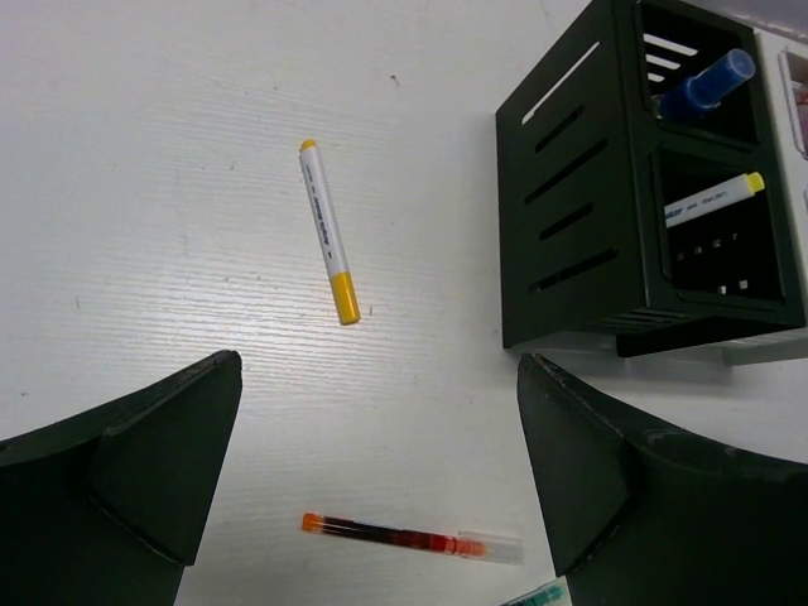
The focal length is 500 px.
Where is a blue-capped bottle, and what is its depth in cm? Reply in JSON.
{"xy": [700, 94], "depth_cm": 26.3}
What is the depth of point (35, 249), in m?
0.268
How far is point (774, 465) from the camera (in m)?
0.064
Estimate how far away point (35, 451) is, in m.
0.073
